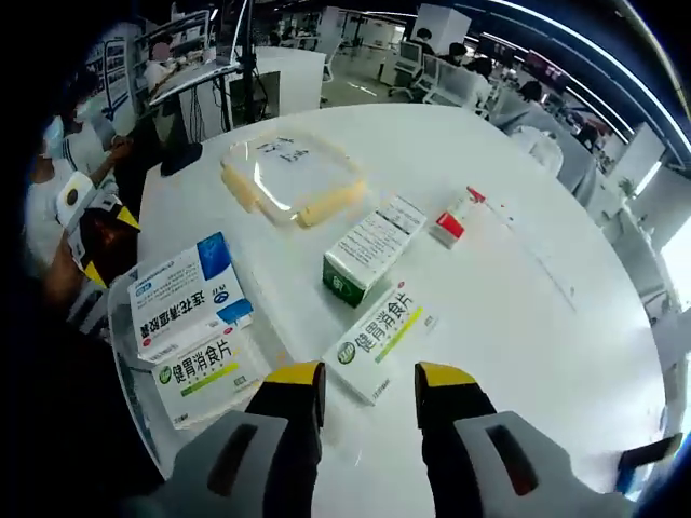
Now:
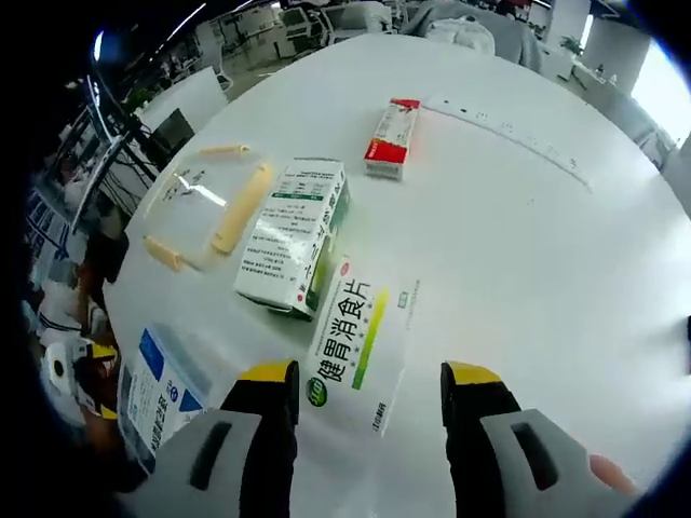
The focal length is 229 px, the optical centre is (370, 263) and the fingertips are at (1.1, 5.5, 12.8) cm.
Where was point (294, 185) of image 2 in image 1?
[392, 214]
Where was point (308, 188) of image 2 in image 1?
[401, 222]
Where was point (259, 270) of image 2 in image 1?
[352, 254]
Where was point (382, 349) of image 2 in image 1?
[405, 344]
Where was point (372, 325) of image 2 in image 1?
[404, 326]
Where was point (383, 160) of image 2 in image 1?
[447, 229]
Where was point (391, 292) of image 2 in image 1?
[423, 313]
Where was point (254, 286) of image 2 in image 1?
[345, 262]
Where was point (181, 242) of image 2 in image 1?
[266, 193]
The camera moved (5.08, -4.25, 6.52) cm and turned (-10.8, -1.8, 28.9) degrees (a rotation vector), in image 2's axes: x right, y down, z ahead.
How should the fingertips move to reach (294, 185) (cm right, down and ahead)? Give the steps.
Same point in image 1: (392, 214)
Lens distortion: too large to triangulate
Depth by eye ≈ 16.3 cm
Right of the camera ≈ -5.9 cm
Down from the camera ≈ -6.0 cm
Offset = (right, down, depth) − fingertips = (-5.9, -6.0, 16.3) − (1.1, 5.5, 12.8) = (-7.0, -11.5, 3.5) cm
Would the fingertips close on that exact spot? no
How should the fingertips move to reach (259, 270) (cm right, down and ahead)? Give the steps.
Same point in image 1: (352, 254)
Lens distortion: too large to triangulate
Depth by eye ≈ 13.7 cm
Right of the camera ≈ -7.2 cm
Down from the camera ≈ 0.5 cm
Offset = (right, down, depth) − fingertips = (-7.2, 0.5, 13.7) − (1.1, 5.5, 12.8) = (-8.3, -5.0, 0.9) cm
Would the fingertips close on that exact spot? no
